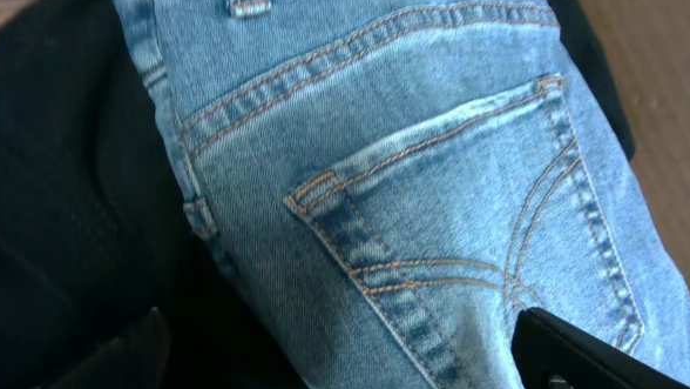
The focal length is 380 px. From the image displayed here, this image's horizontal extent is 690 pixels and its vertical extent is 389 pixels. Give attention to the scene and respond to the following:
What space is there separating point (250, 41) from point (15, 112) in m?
0.07

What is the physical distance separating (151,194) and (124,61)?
4.5 centimetres

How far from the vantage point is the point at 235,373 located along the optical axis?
11.4 centimetres

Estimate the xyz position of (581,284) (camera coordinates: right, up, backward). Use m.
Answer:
(0.100, -0.038, -0.162)

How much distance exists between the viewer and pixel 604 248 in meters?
0.17

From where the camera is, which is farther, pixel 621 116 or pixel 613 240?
pixel 621 116

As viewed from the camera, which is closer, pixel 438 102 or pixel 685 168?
pixel 438 102

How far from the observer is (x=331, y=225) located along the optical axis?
11.8cm

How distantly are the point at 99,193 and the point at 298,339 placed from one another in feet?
0.24

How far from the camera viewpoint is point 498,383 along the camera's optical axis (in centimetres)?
13.1

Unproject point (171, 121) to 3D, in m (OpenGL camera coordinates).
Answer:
(-0.053, 0.022, -0.116)

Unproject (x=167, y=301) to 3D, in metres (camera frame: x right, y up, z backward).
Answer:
(-0.052, -0.031, -0.111)

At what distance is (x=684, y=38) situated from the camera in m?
0.18

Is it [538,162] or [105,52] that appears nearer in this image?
[105,52]

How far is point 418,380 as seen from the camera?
0.12 meters

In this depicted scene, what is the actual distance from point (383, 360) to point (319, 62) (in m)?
0.10

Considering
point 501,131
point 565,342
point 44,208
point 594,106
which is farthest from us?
point 594,106

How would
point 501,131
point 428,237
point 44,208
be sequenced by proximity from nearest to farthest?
point 44,208 → point 428,237 → point 501,131

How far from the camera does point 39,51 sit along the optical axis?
0.369 feet

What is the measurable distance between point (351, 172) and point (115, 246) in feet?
0.24

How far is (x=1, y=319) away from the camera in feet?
0.31

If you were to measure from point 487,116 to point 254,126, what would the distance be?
9.4 centimetres

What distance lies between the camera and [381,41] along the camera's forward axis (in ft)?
0.45
